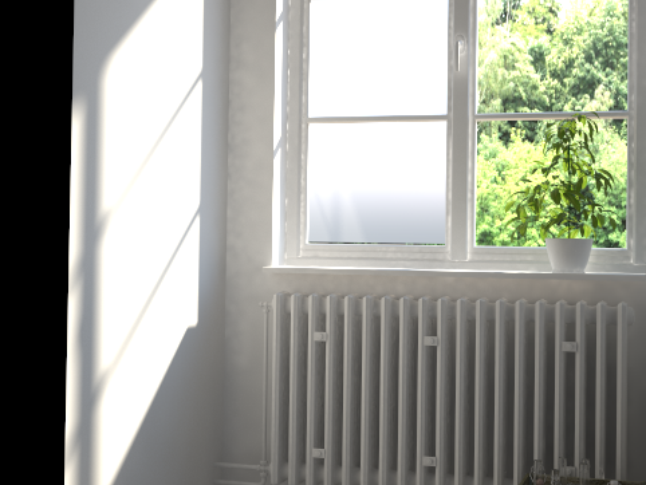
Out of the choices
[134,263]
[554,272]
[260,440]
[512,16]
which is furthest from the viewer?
[512,16]

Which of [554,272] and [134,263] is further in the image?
[554,272]

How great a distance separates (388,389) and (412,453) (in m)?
0.26

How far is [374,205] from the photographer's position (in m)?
4.34

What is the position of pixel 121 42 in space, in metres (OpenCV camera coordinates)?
(-0.59, -0.59, 3.47)

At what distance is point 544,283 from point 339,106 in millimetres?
1013

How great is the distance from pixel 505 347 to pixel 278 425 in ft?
2.69

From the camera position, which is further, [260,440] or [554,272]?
[260,440]

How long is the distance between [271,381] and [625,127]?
29.4ft

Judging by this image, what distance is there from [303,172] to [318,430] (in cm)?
96

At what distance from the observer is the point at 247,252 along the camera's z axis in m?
4.28

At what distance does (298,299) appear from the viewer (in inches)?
160

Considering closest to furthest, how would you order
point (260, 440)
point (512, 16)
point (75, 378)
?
1. point (75, 378)
2. point (260, 440)
3. point (512, 16)

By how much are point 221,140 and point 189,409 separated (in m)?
0.96

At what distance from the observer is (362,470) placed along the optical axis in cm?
400

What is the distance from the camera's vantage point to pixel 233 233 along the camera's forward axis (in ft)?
14.1

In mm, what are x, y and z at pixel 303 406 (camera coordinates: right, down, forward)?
(-69, 570, 4144)

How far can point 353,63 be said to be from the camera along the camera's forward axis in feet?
14.3

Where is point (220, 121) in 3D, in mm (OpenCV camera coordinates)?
(-367, -434, 4228)

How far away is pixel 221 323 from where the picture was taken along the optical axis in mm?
4272

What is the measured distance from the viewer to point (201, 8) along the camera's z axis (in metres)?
4.05

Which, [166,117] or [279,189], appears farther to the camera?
[279,189]

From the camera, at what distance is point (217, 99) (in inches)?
165
